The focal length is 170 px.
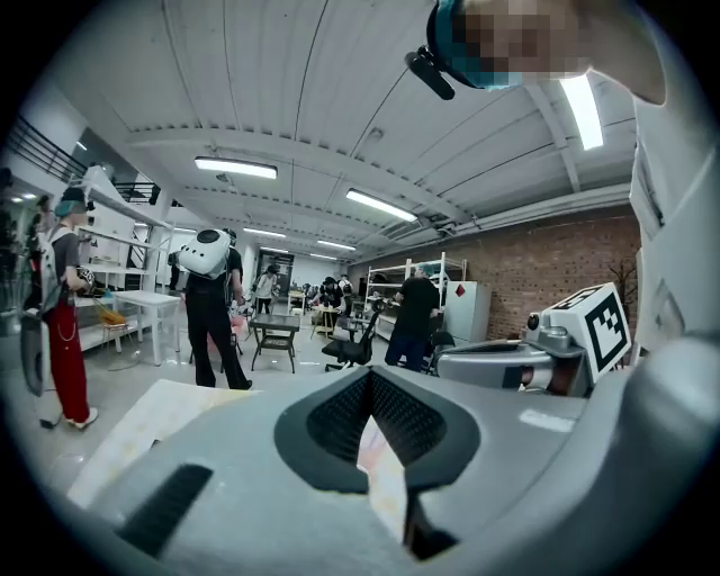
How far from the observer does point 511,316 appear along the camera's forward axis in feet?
7.014

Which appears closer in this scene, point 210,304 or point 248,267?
point 210,304

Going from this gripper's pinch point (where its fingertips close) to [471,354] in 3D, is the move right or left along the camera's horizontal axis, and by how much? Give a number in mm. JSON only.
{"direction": "right", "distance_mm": 90}

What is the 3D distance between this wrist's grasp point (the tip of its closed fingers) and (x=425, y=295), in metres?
1.753

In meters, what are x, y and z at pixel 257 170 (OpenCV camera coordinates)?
(-1.409, -1.509, 1.736)

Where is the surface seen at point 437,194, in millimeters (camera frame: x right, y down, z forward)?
(1191, -1552, 2531)

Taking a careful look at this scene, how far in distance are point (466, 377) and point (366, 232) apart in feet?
15.161

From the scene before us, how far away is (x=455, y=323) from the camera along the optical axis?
2.421 m

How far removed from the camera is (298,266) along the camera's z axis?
208.26 inches

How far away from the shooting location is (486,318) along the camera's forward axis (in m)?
2.391

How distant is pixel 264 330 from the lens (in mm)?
2274

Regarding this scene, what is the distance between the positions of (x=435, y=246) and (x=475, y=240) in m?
1.016

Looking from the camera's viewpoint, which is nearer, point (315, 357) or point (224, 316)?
point (224, 316)

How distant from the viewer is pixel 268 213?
158.09 inches

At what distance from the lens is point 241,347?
2.306 metres

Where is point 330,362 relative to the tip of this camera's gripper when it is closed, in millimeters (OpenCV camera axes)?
(-554, 1119, 2346)

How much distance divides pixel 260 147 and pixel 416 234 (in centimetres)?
331.7

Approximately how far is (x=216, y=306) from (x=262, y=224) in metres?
4.820

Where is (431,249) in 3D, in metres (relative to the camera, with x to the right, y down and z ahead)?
(1.584, -0.905, 3.919)

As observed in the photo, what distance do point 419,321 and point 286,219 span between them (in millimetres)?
4513

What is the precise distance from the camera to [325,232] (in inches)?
200.20

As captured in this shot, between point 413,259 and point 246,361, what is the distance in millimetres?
4254

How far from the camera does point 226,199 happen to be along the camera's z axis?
3026 mm

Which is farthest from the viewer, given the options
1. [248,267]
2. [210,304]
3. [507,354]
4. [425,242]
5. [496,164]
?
[248,267]

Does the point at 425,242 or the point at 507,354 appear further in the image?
the point at 425,242

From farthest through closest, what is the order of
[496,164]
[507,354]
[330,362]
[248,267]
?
[248,267] > [330,362] > [496,164] > [507,354]

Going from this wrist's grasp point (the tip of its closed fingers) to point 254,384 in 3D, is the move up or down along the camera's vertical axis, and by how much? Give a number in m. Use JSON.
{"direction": "down", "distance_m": 1.027}
